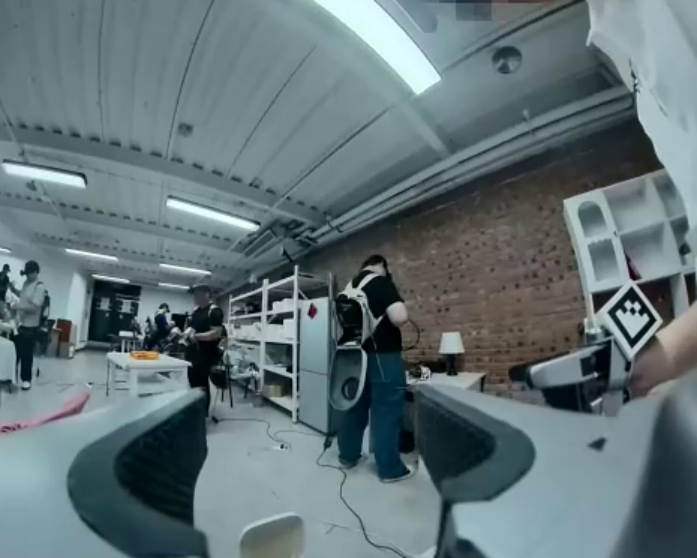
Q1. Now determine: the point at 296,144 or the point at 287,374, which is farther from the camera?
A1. the point at 287,374

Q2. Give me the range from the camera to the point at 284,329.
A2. 3.02 m

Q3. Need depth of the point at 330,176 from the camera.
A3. 2.57 m

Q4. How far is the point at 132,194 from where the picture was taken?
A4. 2.24 m

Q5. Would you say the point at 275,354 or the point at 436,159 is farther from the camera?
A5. the point at 275,354

